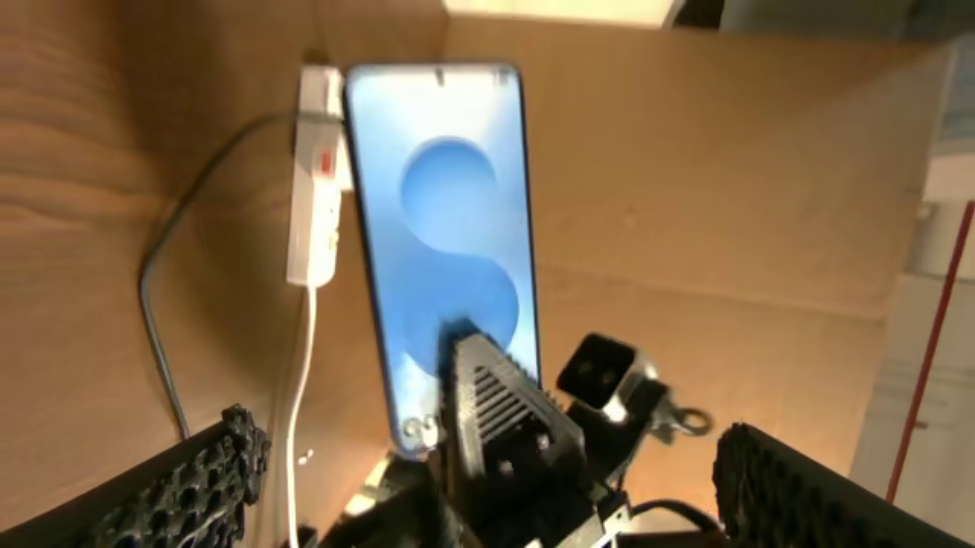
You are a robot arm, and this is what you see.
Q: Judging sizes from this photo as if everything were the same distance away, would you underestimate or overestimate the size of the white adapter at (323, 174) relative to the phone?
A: underestimate
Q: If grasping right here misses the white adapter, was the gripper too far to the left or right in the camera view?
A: right
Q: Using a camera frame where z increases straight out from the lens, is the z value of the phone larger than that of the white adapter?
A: no
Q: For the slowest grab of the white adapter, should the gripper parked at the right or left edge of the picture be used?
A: right
